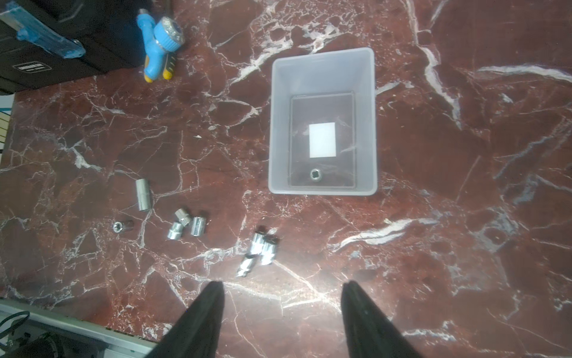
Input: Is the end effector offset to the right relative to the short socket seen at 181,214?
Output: yes
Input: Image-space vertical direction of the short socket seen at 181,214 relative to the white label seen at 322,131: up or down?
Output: down
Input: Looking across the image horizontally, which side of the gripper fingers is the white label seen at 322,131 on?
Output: right
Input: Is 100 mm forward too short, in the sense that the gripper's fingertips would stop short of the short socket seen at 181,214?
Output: yes
